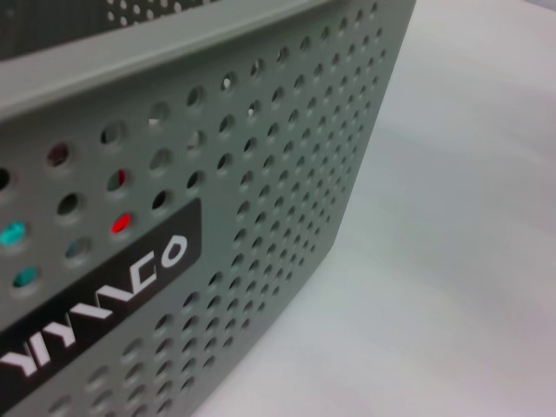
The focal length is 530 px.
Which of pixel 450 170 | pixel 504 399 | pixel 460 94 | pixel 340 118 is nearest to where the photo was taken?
pixel 340 118

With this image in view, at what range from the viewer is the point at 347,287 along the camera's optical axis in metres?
0.263

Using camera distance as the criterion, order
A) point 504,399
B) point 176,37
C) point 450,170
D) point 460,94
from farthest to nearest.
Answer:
1. point 460,94
2. point 450,170
3. point 504,399
4. point 176,37

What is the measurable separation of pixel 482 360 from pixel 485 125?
22.6 cm

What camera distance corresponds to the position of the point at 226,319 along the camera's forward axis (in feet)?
0.561

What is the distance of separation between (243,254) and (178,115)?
66mm

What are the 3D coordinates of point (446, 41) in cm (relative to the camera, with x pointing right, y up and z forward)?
(17.4, 17.1, 53.3)

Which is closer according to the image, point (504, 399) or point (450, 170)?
point (504, 399)

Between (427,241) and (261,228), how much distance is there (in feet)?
0.541

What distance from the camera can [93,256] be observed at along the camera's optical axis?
0.101 meters

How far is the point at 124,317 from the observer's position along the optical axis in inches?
4.70

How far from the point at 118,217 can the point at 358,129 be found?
4.94 inches

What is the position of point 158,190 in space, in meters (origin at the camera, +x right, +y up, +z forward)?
(-0.023, 0.004, 0.108)

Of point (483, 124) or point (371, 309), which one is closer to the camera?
point (371, 309)

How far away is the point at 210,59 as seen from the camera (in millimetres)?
101

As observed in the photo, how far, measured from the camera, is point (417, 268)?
280 mm

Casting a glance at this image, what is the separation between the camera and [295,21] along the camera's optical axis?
121 mm

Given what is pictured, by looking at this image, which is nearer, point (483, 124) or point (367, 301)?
point (367, 301)

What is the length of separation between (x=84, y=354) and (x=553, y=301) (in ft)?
0.803

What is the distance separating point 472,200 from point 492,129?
0.334 ft

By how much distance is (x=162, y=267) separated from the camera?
0.122 metres

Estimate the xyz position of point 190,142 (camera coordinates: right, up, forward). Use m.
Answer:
(-0.017, 0.014, 0.110)

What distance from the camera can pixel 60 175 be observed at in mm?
85
